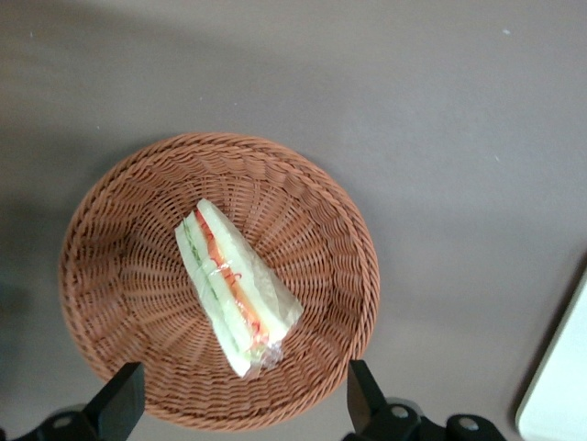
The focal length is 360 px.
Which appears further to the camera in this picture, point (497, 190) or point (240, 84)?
point (497, 190)

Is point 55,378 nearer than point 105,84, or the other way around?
point 105,84

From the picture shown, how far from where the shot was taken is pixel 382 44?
0.338 m

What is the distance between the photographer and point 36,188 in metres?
0.350

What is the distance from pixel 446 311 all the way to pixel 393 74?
26.3 centimetres

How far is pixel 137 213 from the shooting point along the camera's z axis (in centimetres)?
34.6

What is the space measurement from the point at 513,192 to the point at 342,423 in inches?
12.96

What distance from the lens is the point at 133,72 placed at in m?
0.332

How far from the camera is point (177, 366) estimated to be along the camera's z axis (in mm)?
379

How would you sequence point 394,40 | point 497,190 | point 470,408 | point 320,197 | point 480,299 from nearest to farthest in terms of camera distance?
point 320,197 < point 394,40 < point 497,190 < point 480,299 < point 470,408

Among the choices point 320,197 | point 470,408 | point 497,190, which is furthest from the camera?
point 470,408

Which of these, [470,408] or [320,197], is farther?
[470,408]

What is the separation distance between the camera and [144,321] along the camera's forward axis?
1.218ft

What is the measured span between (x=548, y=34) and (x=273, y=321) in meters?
0.374

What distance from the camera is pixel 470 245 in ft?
1.270

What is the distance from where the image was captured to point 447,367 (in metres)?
0.419

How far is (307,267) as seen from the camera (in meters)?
0.364

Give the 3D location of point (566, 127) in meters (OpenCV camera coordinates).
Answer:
(0.278, -0.100, 0.364)

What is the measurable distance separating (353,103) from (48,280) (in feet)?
1.195

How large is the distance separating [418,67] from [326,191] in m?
0.159

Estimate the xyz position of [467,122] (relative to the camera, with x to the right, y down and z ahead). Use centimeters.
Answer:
(17.3, -10.3, 35.8)

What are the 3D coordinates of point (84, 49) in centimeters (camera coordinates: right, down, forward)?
(-19.5, -16.2, 32.6)

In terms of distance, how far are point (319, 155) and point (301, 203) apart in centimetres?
5.2
